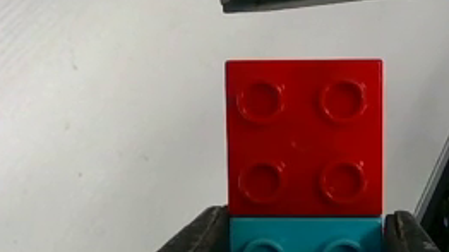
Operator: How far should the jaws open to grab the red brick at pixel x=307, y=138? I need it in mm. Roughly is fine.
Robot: 30
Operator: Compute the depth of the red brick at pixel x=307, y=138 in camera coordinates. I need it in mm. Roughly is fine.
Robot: 132
